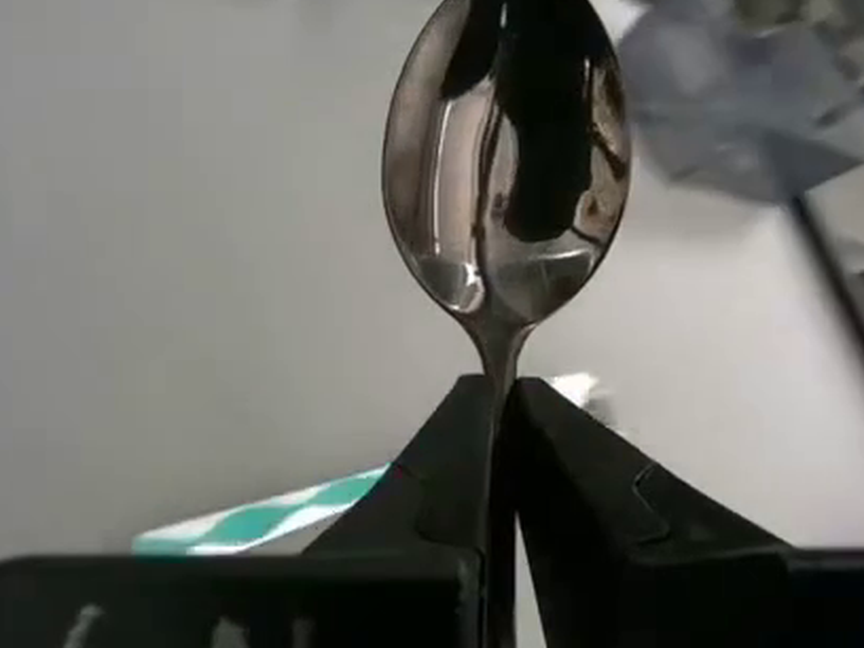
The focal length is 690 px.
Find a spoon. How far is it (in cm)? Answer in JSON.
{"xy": [505, 142], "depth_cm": 10.2}
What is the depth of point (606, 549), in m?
0.064
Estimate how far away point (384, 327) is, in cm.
27.6
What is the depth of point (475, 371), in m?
0.295
